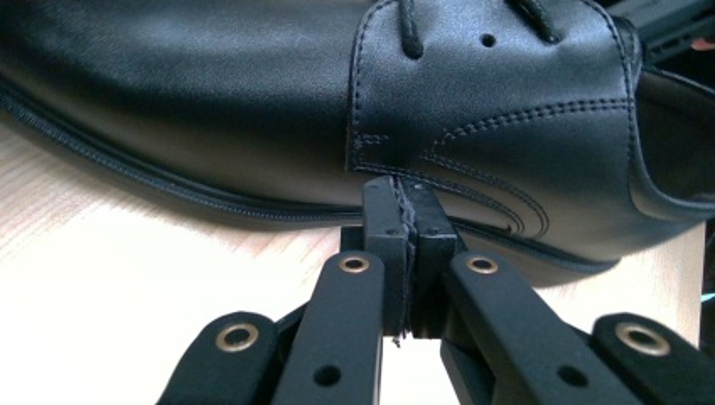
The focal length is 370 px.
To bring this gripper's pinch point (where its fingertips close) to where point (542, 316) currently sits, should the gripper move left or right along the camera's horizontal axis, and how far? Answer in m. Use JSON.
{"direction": "right", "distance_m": 0.021}

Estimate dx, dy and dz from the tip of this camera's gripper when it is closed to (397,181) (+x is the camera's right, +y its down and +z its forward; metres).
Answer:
(0.003, -0.009, 0.005)

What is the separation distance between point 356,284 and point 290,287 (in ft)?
0.253

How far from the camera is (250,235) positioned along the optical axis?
0.465 ft

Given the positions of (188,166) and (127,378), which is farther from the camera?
(188,166)

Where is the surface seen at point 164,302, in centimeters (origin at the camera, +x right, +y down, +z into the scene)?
(-6.5, 3.3, 12.2)

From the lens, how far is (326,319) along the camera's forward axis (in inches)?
2.39

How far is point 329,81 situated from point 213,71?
3.8cm

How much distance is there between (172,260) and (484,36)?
12.7cm

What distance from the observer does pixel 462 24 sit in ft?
0.363

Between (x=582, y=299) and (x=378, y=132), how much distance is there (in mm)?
164

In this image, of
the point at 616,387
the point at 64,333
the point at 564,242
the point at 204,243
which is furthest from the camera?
the point at 564,242

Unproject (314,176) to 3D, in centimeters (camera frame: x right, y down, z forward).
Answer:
(-1.5, -0.9, 12.7)

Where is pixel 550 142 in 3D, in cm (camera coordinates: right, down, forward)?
(6.7, -2.1, 12.6)

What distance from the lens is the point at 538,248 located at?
167 mm

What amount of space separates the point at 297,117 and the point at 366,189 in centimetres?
3.8

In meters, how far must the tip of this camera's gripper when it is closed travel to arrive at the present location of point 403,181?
0.012

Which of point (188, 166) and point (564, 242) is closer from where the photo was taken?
point (188, 166)

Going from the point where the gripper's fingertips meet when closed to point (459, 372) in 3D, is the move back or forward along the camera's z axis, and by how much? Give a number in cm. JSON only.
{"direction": "back", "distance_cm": 3.7}

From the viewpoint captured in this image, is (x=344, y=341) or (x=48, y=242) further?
(x=48, y=242)

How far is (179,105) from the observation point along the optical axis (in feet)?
0.390

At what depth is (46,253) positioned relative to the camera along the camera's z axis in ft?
0.374

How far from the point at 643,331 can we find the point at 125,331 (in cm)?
13.3

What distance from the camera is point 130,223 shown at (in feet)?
0.416

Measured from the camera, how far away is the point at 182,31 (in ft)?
0.391

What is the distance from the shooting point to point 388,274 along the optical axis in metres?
0.082

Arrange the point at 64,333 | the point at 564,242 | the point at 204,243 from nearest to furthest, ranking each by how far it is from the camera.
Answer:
1. the point at 64,333
2. the point at 204,243
3. the point at 564,242
